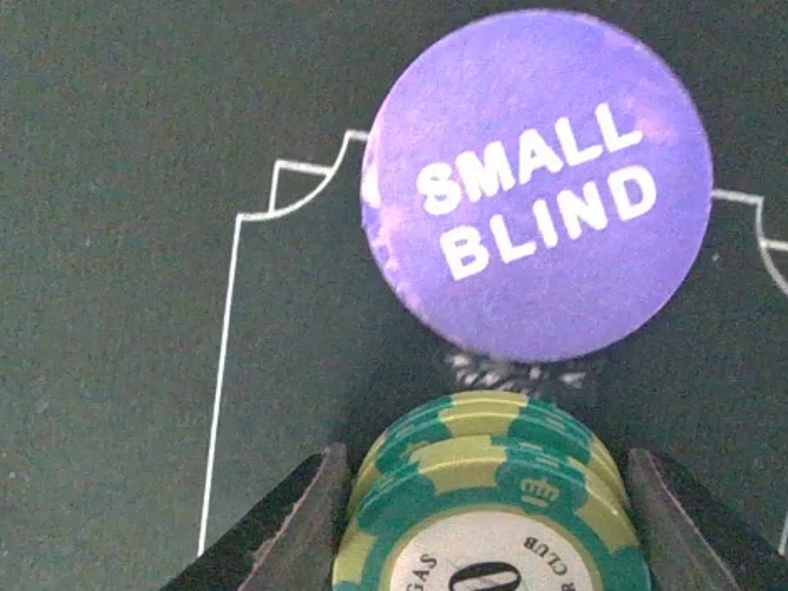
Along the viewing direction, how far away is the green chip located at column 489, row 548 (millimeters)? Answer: About 77 mm.
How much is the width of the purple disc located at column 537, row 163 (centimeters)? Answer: About 4.7 cm.
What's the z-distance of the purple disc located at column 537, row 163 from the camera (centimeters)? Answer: About 8.8 cm.
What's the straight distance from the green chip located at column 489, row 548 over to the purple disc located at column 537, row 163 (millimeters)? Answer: About 49 mm.
